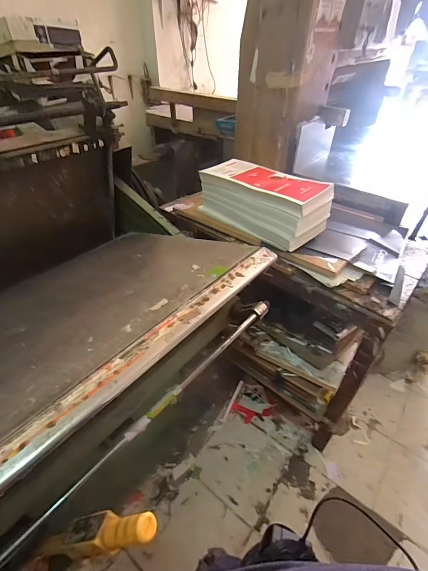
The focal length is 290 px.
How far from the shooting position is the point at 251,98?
115.1 centimetres

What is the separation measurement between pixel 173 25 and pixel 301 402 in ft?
8.281

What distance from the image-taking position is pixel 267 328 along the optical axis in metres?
1.111

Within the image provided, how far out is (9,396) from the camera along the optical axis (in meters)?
0.421

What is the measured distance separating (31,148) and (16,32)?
341 millimetres

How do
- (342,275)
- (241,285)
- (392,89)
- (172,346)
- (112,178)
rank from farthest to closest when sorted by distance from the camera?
(392,89) > (112,178) > (342,275) > (241,285) > (172,346)

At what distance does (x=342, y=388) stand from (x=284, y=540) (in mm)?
565

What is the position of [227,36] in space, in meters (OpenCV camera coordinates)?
(0.103, -1.844, 2.184)

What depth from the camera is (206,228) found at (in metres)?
1.036

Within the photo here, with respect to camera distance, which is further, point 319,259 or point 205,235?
point 205,235

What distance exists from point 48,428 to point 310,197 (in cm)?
77.7

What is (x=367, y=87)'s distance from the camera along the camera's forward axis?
5.841 ft

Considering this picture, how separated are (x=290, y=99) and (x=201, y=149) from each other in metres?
0.990

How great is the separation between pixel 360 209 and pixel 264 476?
104.8 cm

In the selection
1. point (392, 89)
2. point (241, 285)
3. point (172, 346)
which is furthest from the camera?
point (392, 89)

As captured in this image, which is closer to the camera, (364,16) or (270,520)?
(270,520)

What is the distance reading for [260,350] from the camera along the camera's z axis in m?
1.089

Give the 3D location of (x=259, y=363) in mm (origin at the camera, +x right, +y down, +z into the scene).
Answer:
(172, 294, 1106)

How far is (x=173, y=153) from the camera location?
2161 mm

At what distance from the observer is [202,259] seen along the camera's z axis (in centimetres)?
69.4

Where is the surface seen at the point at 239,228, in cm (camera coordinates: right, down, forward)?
(8.4, -18.5, 95.6)

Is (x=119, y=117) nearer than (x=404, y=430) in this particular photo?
No

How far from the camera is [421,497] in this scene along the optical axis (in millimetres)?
1031
